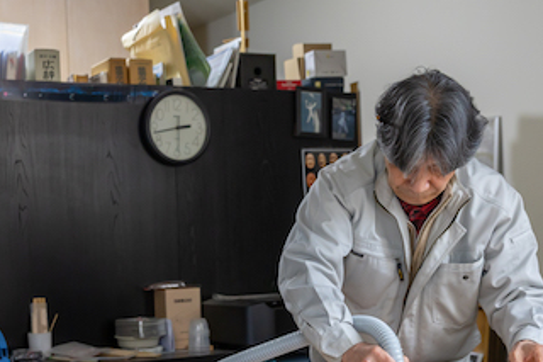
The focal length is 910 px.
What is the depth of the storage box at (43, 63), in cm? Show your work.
Opposite edges: (25, 65), (60, 65)
Actual size ~ 13.4 cm
Apparent size = 60 - 25 = 35 px
Depth = focal length * actual size / apparent size = 910 * 13.4 / 35 = 348.4 cm
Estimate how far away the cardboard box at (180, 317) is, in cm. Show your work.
Opposite edges: (179, 286), (179, 350)
Actual size ~ 24.4 cm
Apparent size = 350 - 286 = 64 px
Depth = focal length * actual size / apparent size = 910 * 24.4 / 64 = 346.9 cm
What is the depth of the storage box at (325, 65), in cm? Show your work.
Opposite edges: (304, 64), (346, 63)
Actual size ~ 18.6 cm
Apparent size = sqrt((346 - 304)**2 + (64 - 63)**2) = 42 px
Depth = focal length * actual size / apparent size = 910 * 18.6 / 42 = 403.0 cm
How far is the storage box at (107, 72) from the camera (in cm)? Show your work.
Opposite edges: (91, 70), (127, 70)
Actual size ~ 14.6 cm
Apparent size = 127 - 91 = 36 px
Depth = focal length * actual size / apparent size = 910 * 14.6 / 36 = 369.1 cm
